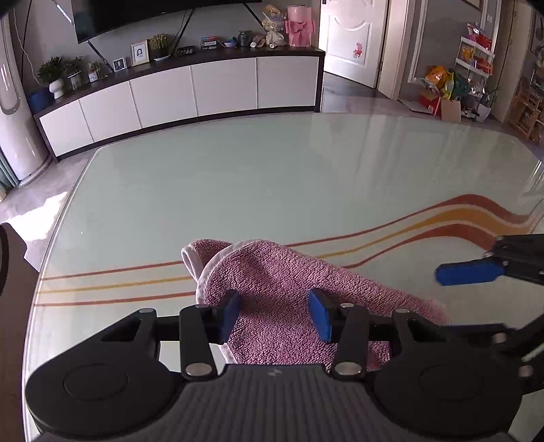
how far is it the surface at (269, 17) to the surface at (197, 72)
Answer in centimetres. 58.8 centimetres
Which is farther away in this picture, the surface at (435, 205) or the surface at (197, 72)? the surface at (197, 72)
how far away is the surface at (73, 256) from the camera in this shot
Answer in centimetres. 25.3 centimetres
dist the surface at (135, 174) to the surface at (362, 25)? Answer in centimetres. 240.8 centimetres
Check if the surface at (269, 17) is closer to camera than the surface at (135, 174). no
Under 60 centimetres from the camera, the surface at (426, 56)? no
